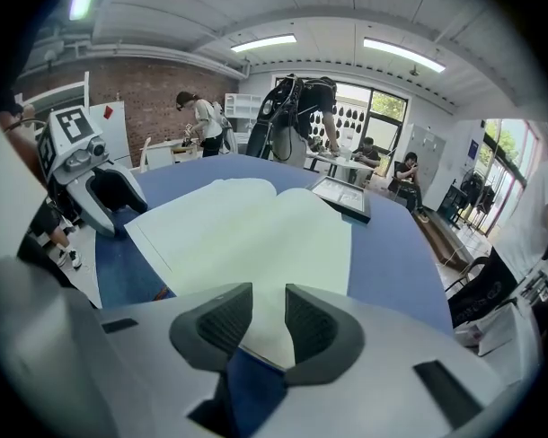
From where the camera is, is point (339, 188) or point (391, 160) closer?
point (339, 188)

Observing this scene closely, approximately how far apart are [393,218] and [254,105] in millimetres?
4418

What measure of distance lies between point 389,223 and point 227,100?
4.444m

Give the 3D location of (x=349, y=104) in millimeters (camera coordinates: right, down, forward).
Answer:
(1983, -2943, 2651)

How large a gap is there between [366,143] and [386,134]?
116.2 centimetres

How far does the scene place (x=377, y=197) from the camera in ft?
1.220

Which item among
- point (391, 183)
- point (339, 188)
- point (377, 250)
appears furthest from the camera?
point (391, 183)

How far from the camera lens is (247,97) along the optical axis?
3.000 m

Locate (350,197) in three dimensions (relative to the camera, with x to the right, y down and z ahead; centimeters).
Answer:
(19.5, -5.5, 32.0)

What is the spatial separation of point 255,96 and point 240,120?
82.9 centimetres

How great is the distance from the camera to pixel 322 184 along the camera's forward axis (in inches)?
14.06

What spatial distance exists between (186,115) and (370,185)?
478.4 centimetres

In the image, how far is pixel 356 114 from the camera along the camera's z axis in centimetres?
271.3

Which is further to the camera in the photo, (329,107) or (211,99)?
(211,99)

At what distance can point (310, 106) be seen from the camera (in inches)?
35.06

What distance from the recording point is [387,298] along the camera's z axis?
0.127 metres

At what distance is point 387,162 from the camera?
2963 millimetres

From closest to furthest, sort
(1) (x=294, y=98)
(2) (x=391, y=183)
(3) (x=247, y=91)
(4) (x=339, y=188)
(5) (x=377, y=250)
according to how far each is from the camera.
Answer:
(5) (x=377, y=250)
(4) (x=339, y=188)
(1) (x=294, y=98)
(2) (x=391, y=183)
(3) (x=247, y=91)

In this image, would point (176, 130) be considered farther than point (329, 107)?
Yes

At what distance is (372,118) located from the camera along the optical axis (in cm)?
258.1

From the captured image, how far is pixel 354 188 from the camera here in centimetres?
37.9

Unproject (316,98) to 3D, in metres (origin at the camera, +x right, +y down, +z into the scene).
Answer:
(0.344, -0.951, 0.844)

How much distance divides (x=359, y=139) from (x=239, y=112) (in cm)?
336.7
